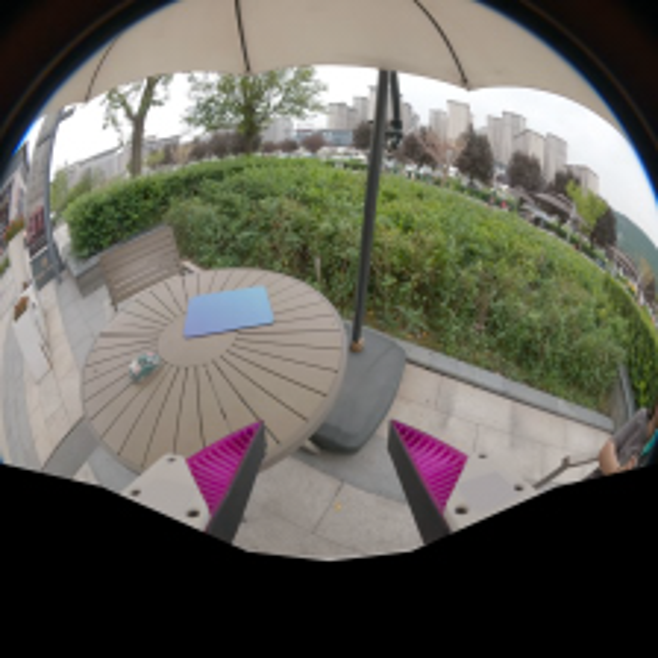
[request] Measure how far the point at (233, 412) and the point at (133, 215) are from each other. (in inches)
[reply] Around 143.9 in.
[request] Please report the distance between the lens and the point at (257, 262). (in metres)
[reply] Around 2.341 m.
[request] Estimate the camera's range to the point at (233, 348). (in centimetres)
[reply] Around 60.8 cm.
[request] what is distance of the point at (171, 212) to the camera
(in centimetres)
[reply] Around 247.3 cm.
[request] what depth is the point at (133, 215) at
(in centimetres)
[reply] Around 248.3 cm.
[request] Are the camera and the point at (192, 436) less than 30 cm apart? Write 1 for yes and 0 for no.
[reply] 0
